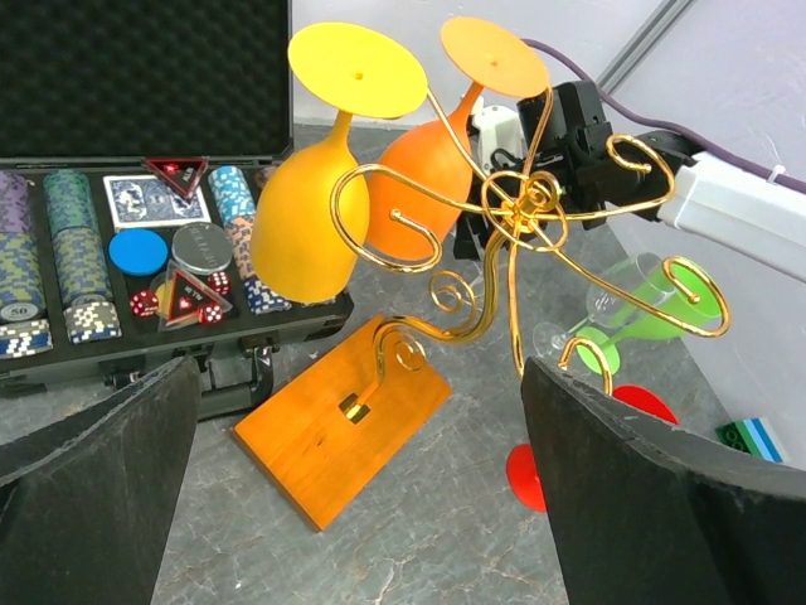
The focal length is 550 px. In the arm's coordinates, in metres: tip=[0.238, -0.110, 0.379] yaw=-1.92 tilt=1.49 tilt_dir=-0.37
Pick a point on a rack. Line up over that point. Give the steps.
Rack: at (516, 208)
Going straight down, the gripper lands at: (203, 574)
Error right in the image ≈ 0.109 m
Error up in the image ≈ 0.147 m
Image right, in the arm's axes = (cos(yaw), sin(yaw)) = (cos(-1.92), sin(-1.92)) = (-0.342, -0.940)
Image up, in the arm's axes = (-sin(yaw), cos(yaw)) = (0.940, -0.342)
Move = error right * image right + error up * image up = 0.109 * (-0.342, -0.940) + 0.147 * (0.940, -0.342) = (0.101, -0.153) m
Goal = tip + move = (0.238, -0.110) + (0.101, -0.153) = (0.339, -0.263) m
Distance to move = sqrt(0.101^2 + (-0.153)^2) = 0.183 m
Lined up before the move (within 0.02 m)? 0.183 >= 0.02, so no
